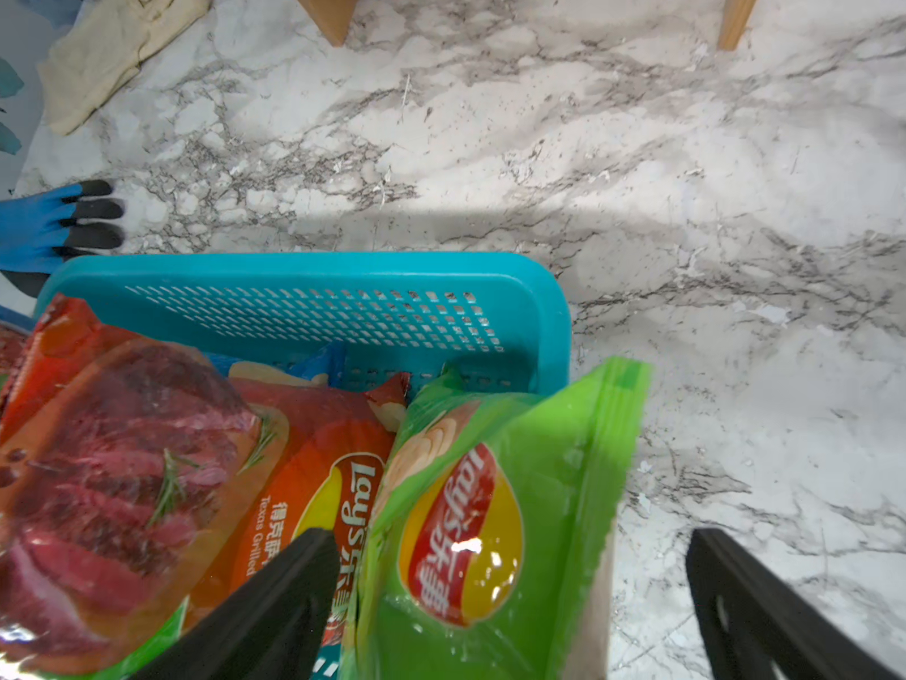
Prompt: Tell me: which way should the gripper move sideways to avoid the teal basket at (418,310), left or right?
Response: right

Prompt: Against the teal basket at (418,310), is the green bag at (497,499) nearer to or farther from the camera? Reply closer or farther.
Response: closer

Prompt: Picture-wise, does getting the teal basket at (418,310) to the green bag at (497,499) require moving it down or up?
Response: down

